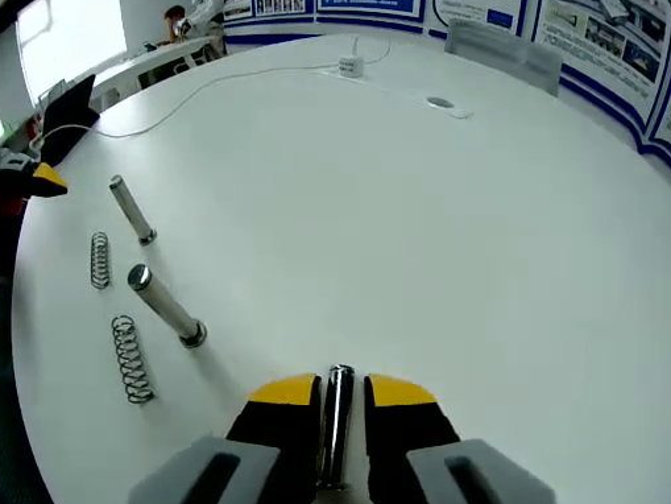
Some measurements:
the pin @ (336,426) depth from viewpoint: 4.0 inches
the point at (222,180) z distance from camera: 8.8 inches
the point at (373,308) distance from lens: 5.8 inches
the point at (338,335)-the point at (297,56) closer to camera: The point at (338,335)
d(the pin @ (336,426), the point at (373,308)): 2.6 inches
